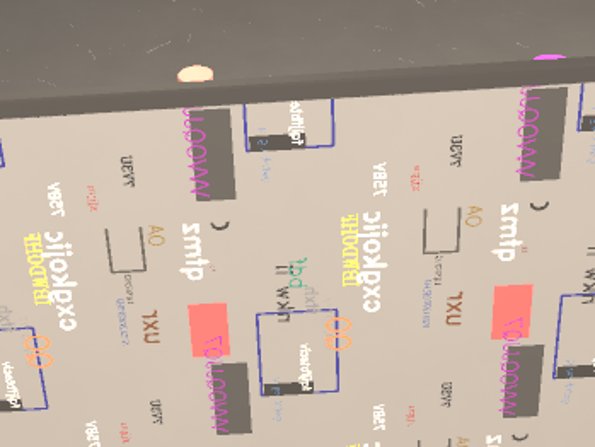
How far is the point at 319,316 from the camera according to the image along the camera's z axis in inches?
27.20

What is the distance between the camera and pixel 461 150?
63.9cm

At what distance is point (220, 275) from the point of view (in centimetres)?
67.2

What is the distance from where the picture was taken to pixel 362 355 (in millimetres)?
708

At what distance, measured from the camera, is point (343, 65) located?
1548 mm

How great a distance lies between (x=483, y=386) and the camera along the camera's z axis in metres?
0.725

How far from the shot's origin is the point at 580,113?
24.87 inches

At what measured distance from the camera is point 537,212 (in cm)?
66.2
